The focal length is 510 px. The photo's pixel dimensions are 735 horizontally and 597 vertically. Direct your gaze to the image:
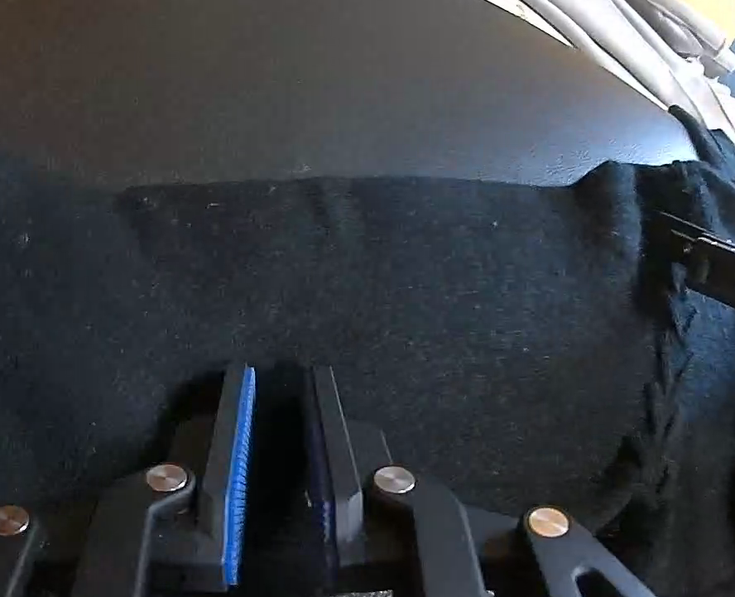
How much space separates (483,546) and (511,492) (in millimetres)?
66

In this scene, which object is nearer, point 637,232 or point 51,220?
point 51,220

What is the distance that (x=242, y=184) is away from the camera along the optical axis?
0.503ft

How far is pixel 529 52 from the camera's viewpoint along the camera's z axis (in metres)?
0.29

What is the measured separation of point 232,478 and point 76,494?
0.05 m

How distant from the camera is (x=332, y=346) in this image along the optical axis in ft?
0.44

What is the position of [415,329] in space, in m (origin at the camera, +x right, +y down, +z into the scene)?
(0.014, 0.009, 0.144)

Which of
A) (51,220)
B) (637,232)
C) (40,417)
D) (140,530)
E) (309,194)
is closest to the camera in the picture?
(140,530)

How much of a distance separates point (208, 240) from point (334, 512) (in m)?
0.09

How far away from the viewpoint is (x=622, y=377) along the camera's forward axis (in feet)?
0.52

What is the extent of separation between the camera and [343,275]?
0.474 feet

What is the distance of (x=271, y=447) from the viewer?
11.5cm

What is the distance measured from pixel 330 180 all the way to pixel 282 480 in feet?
0.32

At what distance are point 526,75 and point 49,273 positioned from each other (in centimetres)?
26.6

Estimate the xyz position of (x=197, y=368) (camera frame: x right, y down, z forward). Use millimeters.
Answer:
(-40, 17, 117)

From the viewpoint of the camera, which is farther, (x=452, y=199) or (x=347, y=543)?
(x=452, y=199)

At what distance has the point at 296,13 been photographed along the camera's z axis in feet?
0.73

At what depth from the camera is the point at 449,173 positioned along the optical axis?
19.6 centimetres

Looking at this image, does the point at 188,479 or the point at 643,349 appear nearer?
the point at 188,479

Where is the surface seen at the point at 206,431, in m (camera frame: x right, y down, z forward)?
(-0.028, 0.025, 0.087)

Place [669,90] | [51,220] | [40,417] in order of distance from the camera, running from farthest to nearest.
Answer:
[669,90]
[51,220]
[40,417]

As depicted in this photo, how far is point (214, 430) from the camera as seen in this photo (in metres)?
0.08

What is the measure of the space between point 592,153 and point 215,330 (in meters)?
0.22
